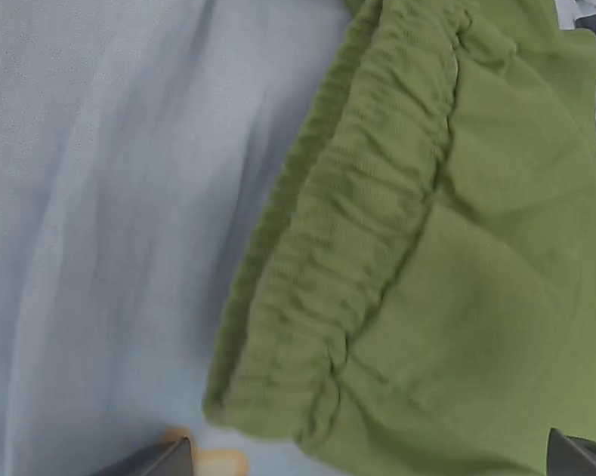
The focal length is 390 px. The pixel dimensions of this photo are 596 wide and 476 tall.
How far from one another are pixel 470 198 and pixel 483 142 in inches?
0.66

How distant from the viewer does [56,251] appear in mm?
77

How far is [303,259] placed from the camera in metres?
0.084

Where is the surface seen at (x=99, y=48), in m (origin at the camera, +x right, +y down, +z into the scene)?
(-0.050, -0.046, 0.089)

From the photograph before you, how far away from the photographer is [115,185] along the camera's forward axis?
87 millimetres

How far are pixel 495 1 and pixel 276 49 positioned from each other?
0.136 metres

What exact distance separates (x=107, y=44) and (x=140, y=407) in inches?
3.37

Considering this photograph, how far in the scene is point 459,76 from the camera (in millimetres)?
97

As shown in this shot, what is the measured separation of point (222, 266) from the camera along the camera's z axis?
0.325 feet

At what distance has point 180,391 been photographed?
0.281 feet

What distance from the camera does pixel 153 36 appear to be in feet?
0.321

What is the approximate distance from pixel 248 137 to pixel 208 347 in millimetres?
58

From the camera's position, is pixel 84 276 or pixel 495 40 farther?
pixel 495 40

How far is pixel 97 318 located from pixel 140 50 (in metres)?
0.067

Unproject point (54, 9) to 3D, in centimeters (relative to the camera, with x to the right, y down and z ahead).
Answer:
(-6.2, -5.6, 8.3)

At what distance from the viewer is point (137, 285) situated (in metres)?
0.086

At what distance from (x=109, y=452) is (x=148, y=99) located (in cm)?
8.1

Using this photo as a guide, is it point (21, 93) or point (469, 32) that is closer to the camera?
point (21, 93)

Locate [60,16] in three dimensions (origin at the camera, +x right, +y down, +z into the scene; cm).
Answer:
(-6.0, -5.4, 8.4)

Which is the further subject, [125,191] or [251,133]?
[251,133]

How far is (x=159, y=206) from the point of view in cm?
9.2
